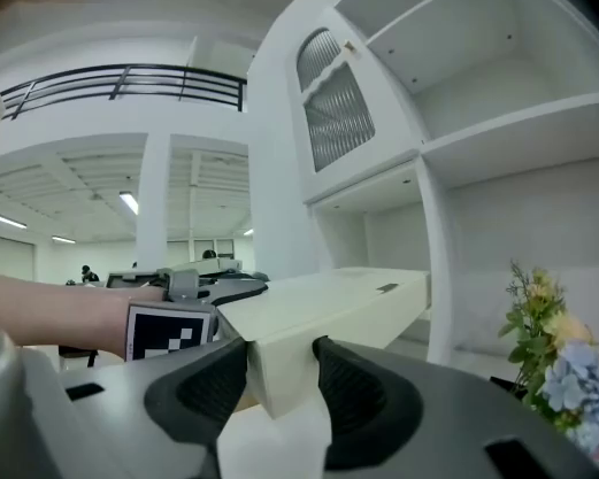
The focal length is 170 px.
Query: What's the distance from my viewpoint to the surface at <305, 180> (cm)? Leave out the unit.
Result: 45.2
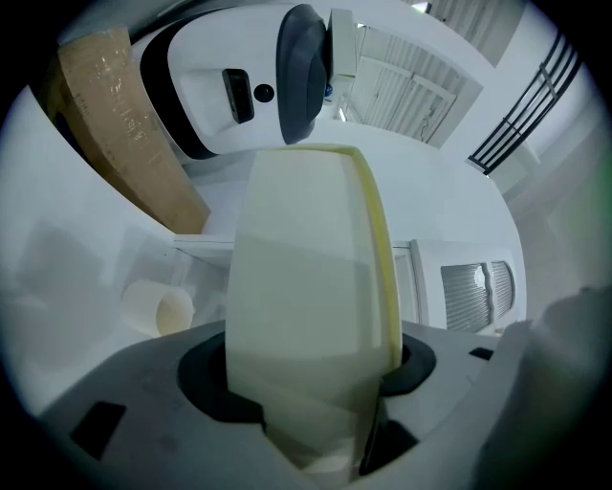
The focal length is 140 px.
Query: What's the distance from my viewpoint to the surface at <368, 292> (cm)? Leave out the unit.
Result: 7.7
